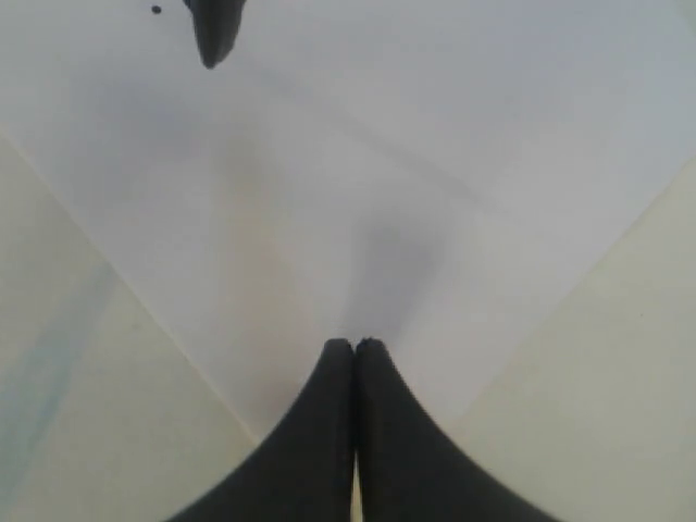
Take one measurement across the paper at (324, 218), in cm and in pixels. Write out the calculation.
Real size ≈ 16.5 cm
Endpoints: (75, 218), (634, 218)
Apparent size = 634 - 75 = 559 px
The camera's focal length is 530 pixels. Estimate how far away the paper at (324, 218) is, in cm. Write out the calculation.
Distance from the camera = focal length * real size / apparent size = 530 * 16.5 / 559 = 15.6 cm
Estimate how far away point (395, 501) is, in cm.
6.2
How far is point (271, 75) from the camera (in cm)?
14.2
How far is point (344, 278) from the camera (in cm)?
14.0
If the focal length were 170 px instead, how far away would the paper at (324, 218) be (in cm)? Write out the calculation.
Distance from the camera = focal length * real size / apparent size = 170 * 16.5 / 559 = 5.0 cm
